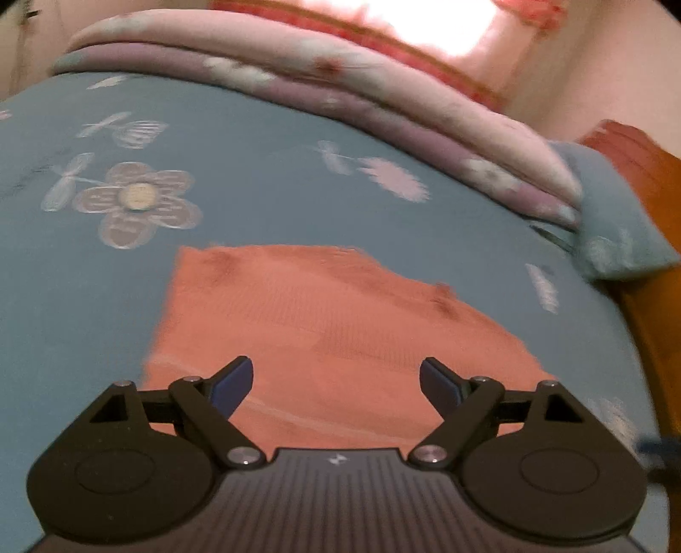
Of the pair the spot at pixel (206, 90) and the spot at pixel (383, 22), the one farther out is the spot at pixel (383, 22).
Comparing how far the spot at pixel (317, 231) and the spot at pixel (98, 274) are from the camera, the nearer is the spot at pixel (98, 274).
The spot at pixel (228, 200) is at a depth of 15.3 inches.
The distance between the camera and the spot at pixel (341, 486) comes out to 2.1 inches.
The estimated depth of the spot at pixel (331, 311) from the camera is 12.1 inches.
